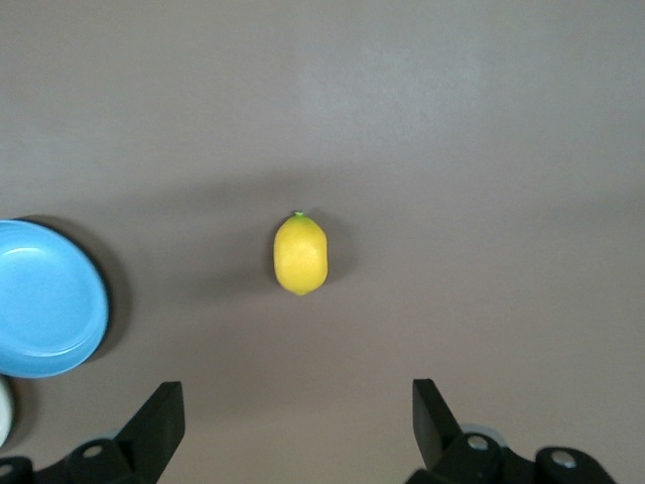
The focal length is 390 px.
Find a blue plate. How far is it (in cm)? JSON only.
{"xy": [54, 308], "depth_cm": 47.3}
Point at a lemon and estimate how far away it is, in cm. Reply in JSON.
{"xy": [300, 241], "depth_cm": 40.8}
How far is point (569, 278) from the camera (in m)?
0.481
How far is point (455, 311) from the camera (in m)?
0.491
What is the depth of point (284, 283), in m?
0.429
